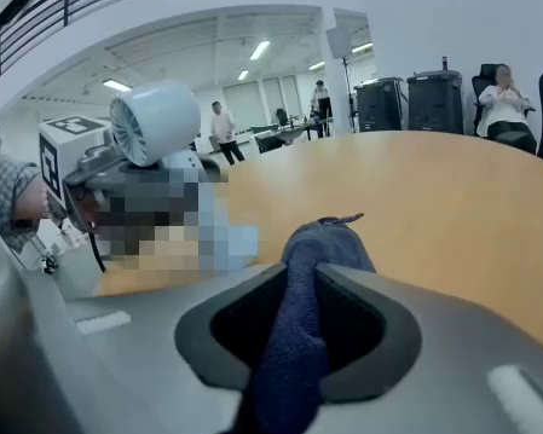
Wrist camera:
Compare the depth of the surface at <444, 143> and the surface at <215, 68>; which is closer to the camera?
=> The surface at <444, 143>.
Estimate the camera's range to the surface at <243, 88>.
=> It's 4.14 meters away.
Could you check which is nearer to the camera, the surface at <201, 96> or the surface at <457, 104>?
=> The surface at <457, 104>, it seems.
